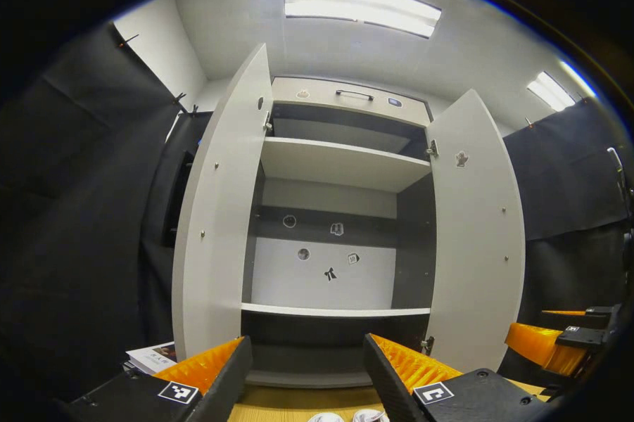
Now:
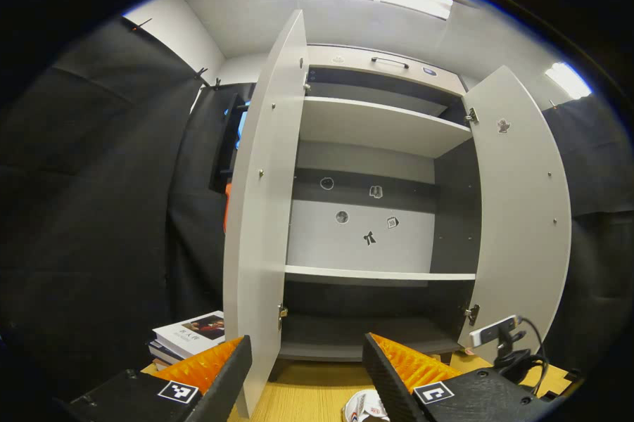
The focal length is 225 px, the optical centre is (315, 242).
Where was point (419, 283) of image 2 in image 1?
[375, 319]
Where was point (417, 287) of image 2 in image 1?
[374, 322]
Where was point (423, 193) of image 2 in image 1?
[384, 229]
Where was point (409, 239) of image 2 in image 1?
[369, 274]
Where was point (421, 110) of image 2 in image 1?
[382, 145]
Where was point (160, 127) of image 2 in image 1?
[137, 156]
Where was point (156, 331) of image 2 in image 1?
[129, 353]
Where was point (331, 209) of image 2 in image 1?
[293, 246]
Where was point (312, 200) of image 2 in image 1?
[274, 237]
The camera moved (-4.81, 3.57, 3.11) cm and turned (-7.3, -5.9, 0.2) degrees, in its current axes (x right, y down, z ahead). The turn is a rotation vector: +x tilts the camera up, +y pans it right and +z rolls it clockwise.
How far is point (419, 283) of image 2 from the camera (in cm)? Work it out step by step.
In image 1: (375, 319)
Lens distortion: too large to triangulate
Depth ≈ 65.2 cm
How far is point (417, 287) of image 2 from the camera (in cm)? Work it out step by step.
In image 1: (374, 322)
Lens distortion: too large to triangulate
Depth ≈ 65.3 cm
